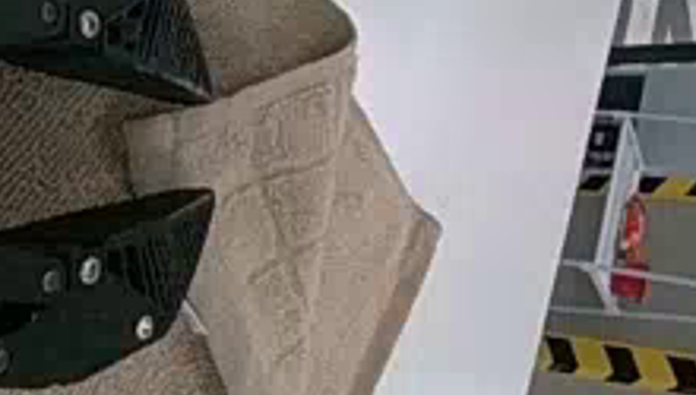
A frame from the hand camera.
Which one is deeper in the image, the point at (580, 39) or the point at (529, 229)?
point at (580, 39)
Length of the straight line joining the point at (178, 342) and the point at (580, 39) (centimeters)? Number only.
45.1
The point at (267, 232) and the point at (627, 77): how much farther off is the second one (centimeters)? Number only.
230.3
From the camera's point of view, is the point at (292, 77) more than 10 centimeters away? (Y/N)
Y
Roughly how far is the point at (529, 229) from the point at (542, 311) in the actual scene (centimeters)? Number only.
7.2
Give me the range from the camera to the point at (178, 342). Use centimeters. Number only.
22.1
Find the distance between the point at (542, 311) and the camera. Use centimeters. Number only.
50.8
